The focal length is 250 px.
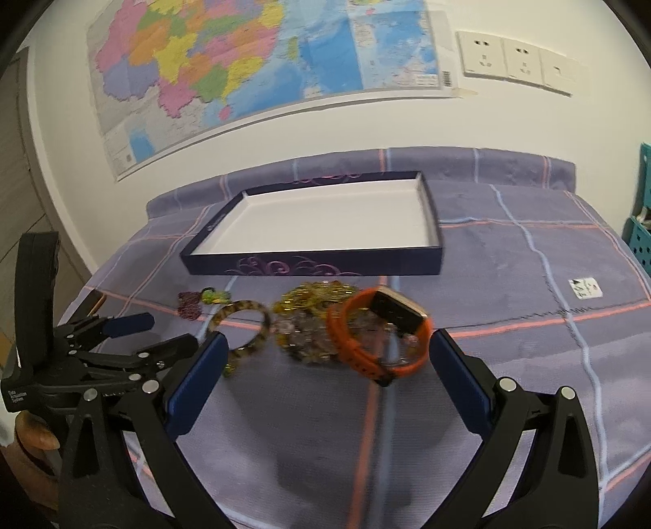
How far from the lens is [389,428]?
4.77 inches

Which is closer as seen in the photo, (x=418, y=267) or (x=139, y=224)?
(x=418, y=267)

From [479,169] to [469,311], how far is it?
0.32m

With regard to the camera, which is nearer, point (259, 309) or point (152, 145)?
point (259, 309)

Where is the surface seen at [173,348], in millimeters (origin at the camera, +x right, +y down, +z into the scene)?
(-108, 60, 142)

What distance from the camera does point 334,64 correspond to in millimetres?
328

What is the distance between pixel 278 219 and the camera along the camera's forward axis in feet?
1.16

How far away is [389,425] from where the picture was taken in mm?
123

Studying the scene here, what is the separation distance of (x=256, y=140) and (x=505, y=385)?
526 mm

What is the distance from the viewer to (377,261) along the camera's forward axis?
21.6 cm

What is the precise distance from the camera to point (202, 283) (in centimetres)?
27.3

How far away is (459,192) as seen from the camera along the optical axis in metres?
0.32

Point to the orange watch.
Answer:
(378, 334)

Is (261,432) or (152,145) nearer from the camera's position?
(261,432)

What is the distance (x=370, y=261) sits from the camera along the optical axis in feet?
0.71

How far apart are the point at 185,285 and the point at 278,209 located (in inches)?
7.19

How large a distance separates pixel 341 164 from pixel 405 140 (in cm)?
12.5

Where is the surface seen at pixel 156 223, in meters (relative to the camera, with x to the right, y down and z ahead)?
(-0.410, -0.092, 0.491)
